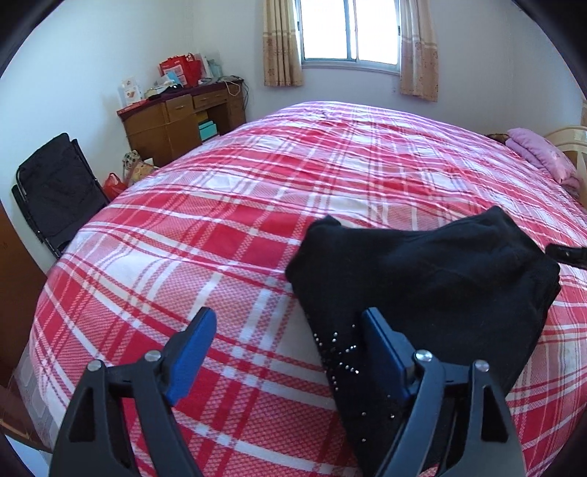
[request] How far does the spot at pixel (x=308, y=66) lie from the point of view of this shot?
(1) 162.7 cm
(2) 49.7 cm
(3) 89.9 cm
[reply] (1)
[request] Give me the range from the camera to the spot at pixel (x=196, y=337).
(1) 4.2 cm
(2) 2.1 cm
(3) 1.0 cm
(4) 8.7 cm
[reply] (4)
[request] At what distance from the camera does the spot at pixel (x=250, y=153) appear?
(1) 35.2 cm
(2) 111.8 cm
(3) 62.7 cm
(4) 19.7 cm
[reply] (1)
[request] What's the distance from my viewpoint to the spot at pixel (x=227, y=305)?
(1) 30.4 cm
(2) 14.4 cm
[reply] (2)
[request] Tell me the distance from the viewpoint to the spot at pixel (x=322, y=134).
(1) 21.6 cm
(2) 45.3 cm
[reply] (2)
[request] Is the spot at pixel (x=253, y=436) or is the spot at pixel (x=450, y=164) the farther one from the camera?
(1) the spot at pixel (x=450, y=164)
(2) the spot at pixel (x=253, y=436)
[reply] (1)
[request] How far do you reckon the spot at pixel (x=196, y=337) is from the spot at pixel (x=253, y=436)?
(1) 14.2 cm
(2) 6.6 cm
[reply] (2)
